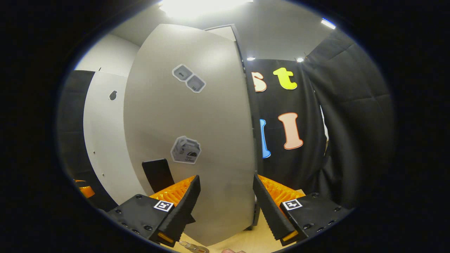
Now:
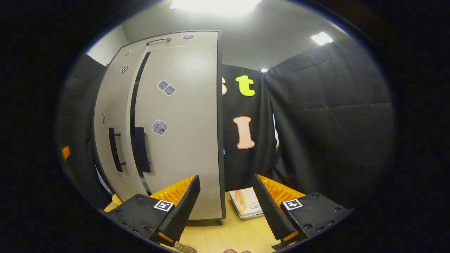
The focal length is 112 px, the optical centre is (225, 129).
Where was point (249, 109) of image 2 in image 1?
[294, 104]
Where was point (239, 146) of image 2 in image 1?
[286, 146]
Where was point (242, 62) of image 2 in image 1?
[274, 53]
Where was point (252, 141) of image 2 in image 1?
[300, 140]
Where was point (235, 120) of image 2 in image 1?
[280, 117]
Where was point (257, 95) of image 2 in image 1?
[300, 87]
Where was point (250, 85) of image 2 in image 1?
[290, 77]
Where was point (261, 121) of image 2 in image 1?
[308, 117]
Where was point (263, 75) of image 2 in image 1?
[300, 65]
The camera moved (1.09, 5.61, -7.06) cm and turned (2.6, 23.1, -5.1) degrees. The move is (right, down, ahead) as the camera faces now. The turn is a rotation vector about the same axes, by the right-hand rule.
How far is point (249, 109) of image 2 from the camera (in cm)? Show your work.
In image 1: (294, 104)
Lens distortion: too large to triangulate
Estimated depth ≈ 105.5 cm
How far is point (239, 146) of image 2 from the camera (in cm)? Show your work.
In image 1: (286, 146)
Lens distortion: too large to triangulate
Estimated depth ≈ 99.1 cm
